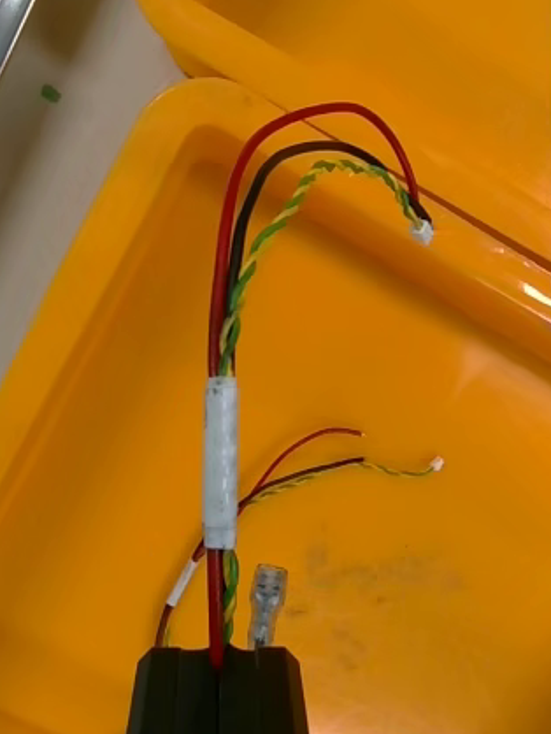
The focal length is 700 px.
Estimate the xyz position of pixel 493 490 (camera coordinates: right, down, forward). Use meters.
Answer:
(0.098, 0.055, 0.324)

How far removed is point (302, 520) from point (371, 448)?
0.146 ft

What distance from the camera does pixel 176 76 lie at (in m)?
0.272

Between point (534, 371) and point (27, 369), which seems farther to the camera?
point (534, 371)

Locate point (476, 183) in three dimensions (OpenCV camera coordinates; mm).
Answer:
(66, -60, 230)

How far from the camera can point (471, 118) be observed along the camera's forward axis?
28.7cm

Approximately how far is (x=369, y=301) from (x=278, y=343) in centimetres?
4.3

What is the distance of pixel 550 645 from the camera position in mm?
344

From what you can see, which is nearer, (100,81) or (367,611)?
(100,81)

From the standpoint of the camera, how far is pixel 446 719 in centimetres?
34.6

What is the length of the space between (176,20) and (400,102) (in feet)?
0.369

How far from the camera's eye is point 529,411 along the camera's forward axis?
318mm

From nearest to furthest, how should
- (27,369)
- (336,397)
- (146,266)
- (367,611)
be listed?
(27,369)
(146,266)
(336,397)
(367,611)

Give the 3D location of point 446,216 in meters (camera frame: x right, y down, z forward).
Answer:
(0.056, -0.049, 0.230)

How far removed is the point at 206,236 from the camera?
28.6cm

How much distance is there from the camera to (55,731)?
32.6cm

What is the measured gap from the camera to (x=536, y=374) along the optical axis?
314mm

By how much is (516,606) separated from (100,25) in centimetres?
31.6

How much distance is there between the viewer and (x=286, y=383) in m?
0.302

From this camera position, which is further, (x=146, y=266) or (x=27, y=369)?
(x=146, y=266)

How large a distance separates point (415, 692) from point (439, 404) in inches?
5.56

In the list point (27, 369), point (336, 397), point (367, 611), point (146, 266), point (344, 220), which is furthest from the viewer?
point (367, 611)

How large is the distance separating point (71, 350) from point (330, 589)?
17.2 centimetres
